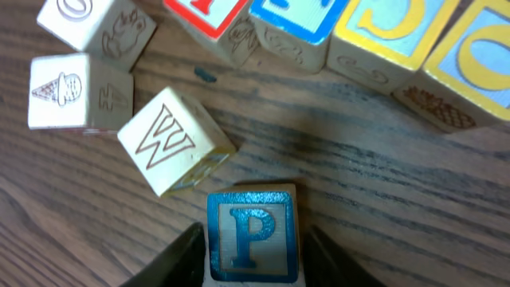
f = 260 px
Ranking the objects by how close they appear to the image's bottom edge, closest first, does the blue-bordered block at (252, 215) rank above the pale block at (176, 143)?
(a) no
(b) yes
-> b
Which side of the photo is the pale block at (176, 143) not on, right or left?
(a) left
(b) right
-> b
